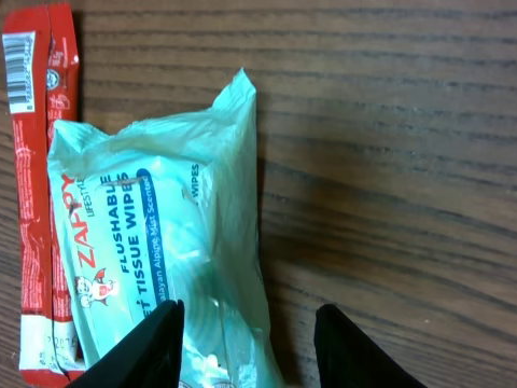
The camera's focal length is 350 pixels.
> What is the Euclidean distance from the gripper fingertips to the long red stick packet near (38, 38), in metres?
approx 0.134 m
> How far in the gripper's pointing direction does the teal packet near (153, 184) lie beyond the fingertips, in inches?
That'd be 1.0 in.
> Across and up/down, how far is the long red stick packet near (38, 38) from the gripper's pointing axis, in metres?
You'd move 0.085 m to the left and 0.070 m up.
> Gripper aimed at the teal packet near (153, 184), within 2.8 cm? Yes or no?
no
